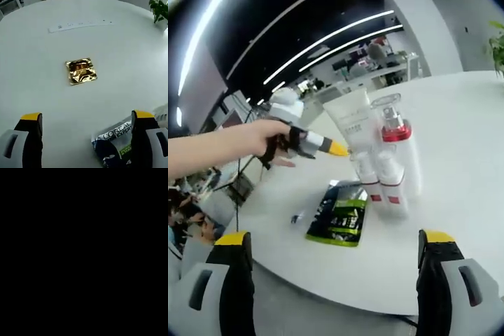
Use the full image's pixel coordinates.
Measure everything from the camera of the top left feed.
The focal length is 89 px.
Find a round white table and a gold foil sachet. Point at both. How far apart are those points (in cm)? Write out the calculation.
Round white table: at (14, 68), depth ≈ 18.8 cm
Gold foil sachet: at (81, 71), depth ≈ 20.5 cm
Offset across the image ≈ 19.4 cm
Depth offset = 20.5 - 18.8 = 1.7 cm
Distance = √(offset across the image² + depth offset²) = √(19.4² + 1.7²) = 19.5 cm
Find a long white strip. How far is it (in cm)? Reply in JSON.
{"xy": [80, 25], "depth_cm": 30.3}
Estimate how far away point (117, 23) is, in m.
0.36
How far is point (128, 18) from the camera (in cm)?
42.3
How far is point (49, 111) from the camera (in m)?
0.15
